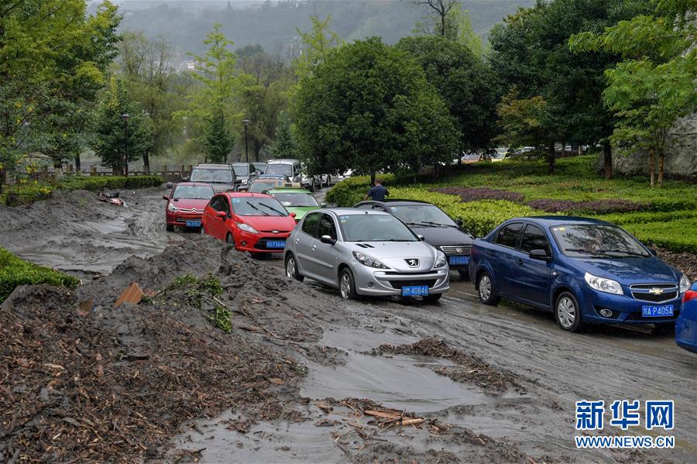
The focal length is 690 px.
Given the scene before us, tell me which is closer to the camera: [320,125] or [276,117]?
[320,125]

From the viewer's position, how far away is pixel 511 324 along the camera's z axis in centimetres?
1033

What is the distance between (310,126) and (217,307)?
2344 centimetres

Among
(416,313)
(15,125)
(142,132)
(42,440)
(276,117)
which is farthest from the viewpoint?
(276,117)

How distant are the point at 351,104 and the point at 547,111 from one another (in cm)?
895

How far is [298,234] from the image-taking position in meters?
14.1

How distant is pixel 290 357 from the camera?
282 inches

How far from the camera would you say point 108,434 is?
4.95 meters

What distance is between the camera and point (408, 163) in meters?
31.6

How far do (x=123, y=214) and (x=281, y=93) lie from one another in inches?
1823

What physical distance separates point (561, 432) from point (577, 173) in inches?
1168

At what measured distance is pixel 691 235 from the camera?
1509 cm

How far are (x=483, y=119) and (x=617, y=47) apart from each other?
85.5 ft

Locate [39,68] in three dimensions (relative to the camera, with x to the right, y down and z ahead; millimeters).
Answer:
(-10109, -5339, 22422)

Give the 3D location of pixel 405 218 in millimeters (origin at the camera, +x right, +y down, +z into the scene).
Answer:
(1345, -329, 16219)

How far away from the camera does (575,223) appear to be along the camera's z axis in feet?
37.0

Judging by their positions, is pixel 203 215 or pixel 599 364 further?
pixel 203 215

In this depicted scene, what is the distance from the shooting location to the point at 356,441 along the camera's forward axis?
521 centimetres

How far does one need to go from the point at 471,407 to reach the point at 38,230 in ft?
61.5

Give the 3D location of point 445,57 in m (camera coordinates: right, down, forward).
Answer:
(5.64, -10.12, 39.84)

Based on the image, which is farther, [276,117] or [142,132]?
[276,117]

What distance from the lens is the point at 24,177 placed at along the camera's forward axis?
17.9 metres

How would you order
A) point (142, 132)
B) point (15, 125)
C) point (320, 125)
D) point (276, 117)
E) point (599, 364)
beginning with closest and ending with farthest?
1. point (599, 364)
2. point (15, 125)
3. point (320, 125)
4. point (142, 132)
5. point (276, 117)
